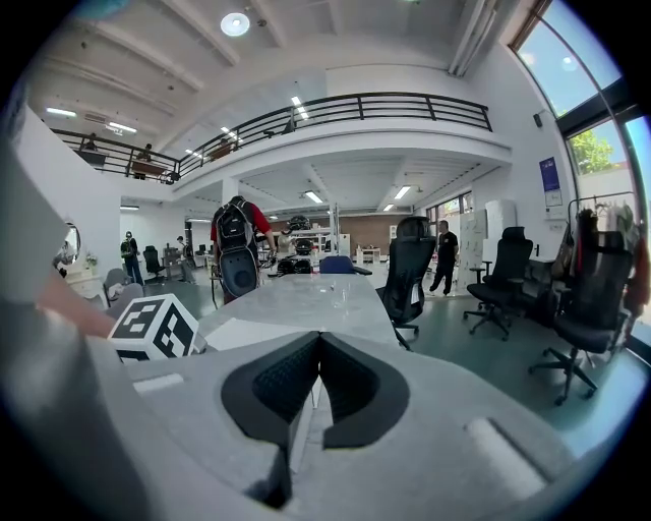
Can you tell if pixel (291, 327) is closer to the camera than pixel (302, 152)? Yes.
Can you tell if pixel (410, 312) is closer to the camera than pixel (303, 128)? Yes.
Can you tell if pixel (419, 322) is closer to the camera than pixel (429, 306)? Yes.
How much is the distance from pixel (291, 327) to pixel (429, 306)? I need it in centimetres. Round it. About 257 centimeters.
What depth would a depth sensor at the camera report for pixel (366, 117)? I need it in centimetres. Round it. About 200 centimeters.
